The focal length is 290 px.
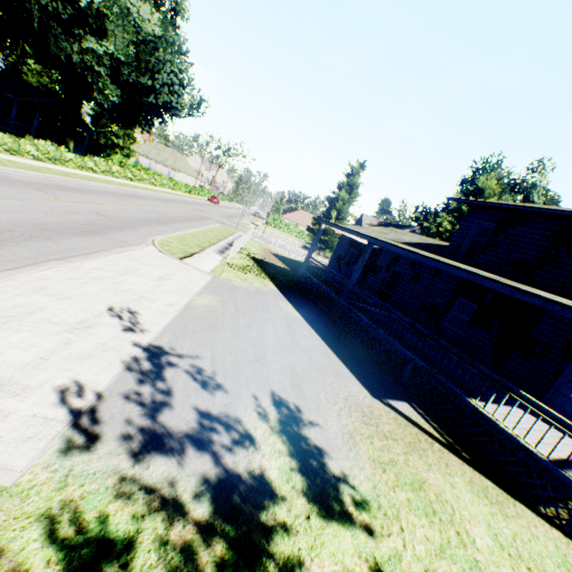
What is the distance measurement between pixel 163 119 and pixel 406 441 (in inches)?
1513

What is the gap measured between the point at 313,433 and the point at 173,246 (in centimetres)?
1174

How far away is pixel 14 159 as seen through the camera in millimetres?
18237

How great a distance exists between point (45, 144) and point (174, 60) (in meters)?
14.0

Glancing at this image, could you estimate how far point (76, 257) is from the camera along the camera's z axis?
8.72m

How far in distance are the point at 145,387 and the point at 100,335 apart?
1632 millimetres

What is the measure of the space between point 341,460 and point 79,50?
102 ft

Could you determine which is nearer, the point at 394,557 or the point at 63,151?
the point at 394,557

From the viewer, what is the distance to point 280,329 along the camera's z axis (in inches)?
402

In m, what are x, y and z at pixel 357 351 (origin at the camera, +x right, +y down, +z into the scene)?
(2.83, 2.58, 11.45)

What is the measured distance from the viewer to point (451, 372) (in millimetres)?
10544

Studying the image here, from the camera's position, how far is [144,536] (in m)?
3.04

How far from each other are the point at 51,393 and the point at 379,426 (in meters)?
6.57

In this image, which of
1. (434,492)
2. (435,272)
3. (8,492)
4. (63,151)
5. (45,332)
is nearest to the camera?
(8,492)

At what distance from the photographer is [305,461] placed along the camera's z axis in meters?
4.95

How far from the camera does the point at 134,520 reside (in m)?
3.13

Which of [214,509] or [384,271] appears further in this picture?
[384,271]

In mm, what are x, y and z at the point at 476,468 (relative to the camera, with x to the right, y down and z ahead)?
(4626, 4430, 6994)

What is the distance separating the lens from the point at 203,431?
183 inches

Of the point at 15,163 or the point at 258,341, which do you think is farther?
the point at 15,163

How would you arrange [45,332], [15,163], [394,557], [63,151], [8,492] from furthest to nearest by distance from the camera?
[63,151]
[15,163]
[45,332]
[394,557]
[8,492]

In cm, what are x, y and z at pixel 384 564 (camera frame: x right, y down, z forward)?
(131, 370, 383)

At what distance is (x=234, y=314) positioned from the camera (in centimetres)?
977
